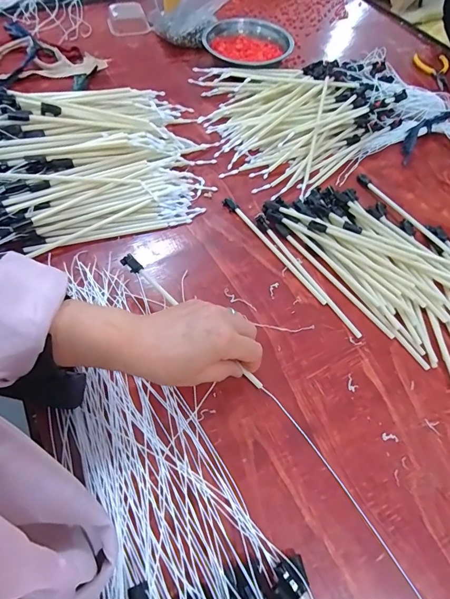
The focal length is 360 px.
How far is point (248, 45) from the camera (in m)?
0.642
